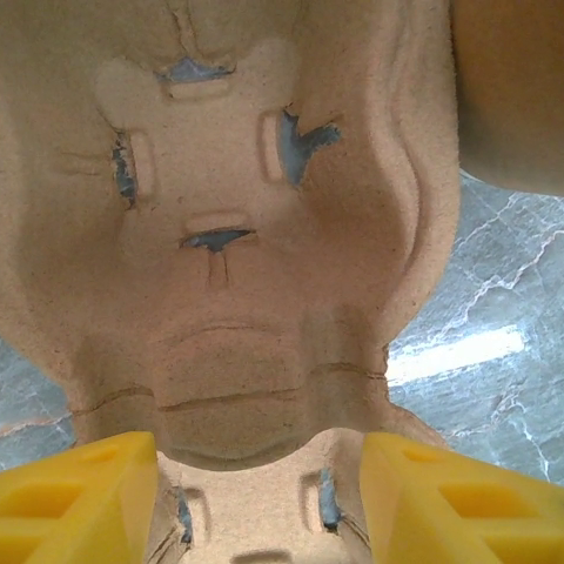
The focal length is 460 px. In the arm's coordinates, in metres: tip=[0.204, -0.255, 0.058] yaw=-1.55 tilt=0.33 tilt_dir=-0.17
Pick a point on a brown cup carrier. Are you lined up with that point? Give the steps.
Brown cup carrier: at (199, 196)
Spot straight below the gripper: (256, 442)
Gap right in the image ≈ -0.013 m
Gap up in the image ≈ 0.055 m
Image right, in the arm's axes = (cos(yaw), sin(yaw)) = (cos(-1.55), sin(-1.55)) = (0.021, -1.000)
Image up, in the arm's axes = (-sin(yaw), cos(yaw)) = (1.000, 0.021)
Move = gap right × image right + gap up × image up = -0.013 × (0.021, -1.000) + 0.055 × (1.000, 0.021) = (0.055, 0.014) m
Target = tip + move = (0.204, -0.255) + (0.055, 0.014) = (0.259, -0.241) m
Length of the move = √(0.055² + 0.014²) = 0.057 m
Lined up (within 0.02 m)? 0.057 ≥ 0.02, so no
